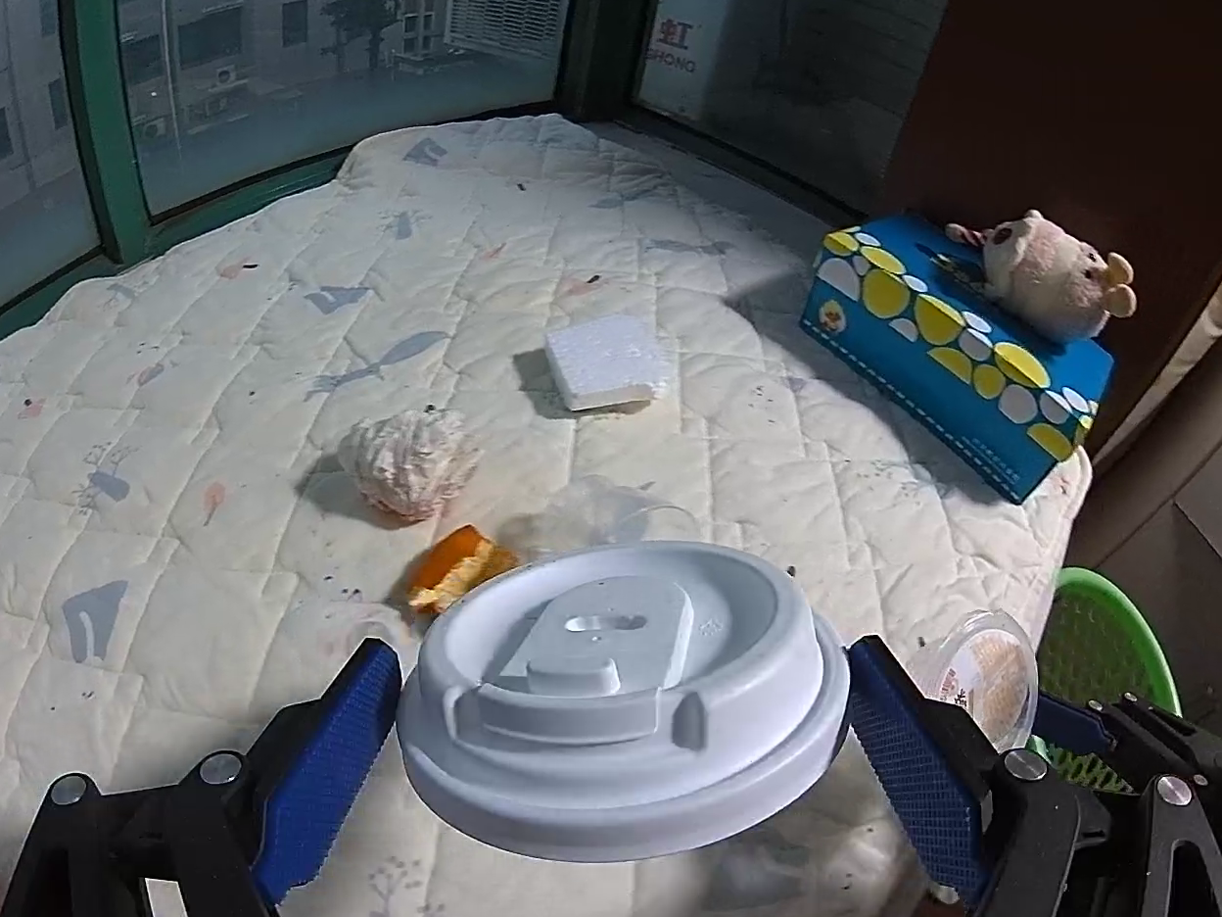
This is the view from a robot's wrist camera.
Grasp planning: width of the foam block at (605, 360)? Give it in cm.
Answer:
Roughly 6.5 cm.
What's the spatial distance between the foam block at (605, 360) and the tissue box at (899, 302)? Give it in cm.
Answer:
Close to 20.1 cm.
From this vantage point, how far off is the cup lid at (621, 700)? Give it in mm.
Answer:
86 mm.
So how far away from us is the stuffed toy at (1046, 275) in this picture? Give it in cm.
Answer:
Depth: 30.8 cm.
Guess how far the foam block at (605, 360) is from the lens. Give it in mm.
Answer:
348 mm.
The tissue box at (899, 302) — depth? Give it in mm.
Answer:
Looks like 358 mm.
